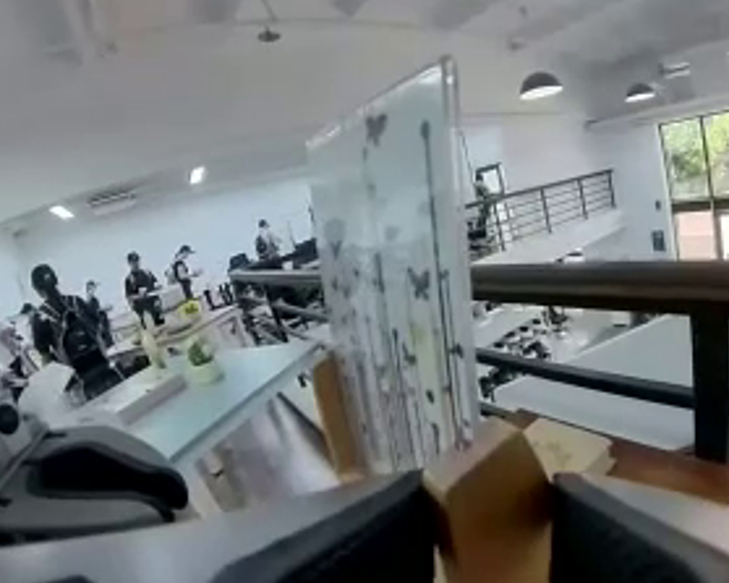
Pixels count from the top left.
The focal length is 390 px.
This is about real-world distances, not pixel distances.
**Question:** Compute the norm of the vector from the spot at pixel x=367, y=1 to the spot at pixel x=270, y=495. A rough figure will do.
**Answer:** 4.6 m

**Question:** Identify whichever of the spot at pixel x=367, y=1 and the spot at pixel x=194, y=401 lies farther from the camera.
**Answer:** The spot at pixel x=367, y=1

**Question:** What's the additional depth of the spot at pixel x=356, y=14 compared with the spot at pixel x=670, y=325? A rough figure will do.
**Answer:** 2.4 m

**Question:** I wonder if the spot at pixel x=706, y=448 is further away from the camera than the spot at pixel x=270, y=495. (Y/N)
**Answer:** N

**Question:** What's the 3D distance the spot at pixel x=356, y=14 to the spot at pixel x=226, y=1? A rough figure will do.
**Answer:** 1.5 m

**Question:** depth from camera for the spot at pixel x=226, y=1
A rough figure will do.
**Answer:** 3.4 m

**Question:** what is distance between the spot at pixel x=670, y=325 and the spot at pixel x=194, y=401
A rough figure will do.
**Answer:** 2.3 m

